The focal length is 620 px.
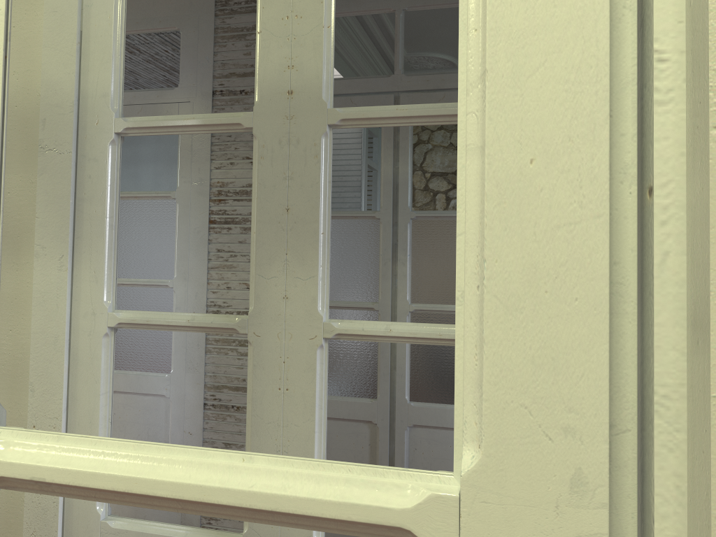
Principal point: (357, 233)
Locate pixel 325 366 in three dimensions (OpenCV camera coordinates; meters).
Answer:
(-0.07, 0.27, 1.27)

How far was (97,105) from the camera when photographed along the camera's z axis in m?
1.41

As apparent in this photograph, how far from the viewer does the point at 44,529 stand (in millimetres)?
1385

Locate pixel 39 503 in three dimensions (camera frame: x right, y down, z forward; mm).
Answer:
(-716, 607, 1392)

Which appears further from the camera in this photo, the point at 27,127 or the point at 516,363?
the point at 27,127

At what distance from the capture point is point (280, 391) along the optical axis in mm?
1273

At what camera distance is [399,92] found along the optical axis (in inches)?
111

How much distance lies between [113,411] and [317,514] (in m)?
3.08

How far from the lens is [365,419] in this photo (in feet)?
9.06

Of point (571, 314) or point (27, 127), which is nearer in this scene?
point (571, 314)

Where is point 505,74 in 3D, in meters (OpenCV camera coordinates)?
(0.08, -0.09, 0.34)

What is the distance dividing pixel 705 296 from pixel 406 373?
8.25 ft

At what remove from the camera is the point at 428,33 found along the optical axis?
2.78 meters

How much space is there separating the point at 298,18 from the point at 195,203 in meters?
1.87

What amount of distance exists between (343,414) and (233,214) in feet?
3.52

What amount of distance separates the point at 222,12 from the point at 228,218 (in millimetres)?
1016

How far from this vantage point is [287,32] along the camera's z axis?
1305mm

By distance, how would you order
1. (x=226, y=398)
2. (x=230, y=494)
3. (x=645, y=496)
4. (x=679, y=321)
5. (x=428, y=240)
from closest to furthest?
(x=679, y=321) → (x=645, y=496) → (x=230, y=494) → (x=428, y=240) → (x=226, y=398)

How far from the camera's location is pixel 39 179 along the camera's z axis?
1431mm

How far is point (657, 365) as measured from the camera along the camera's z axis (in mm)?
320

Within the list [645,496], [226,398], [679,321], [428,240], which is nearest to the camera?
[679,321]

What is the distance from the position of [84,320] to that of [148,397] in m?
1.82

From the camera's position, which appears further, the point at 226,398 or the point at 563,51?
the point at 226,398
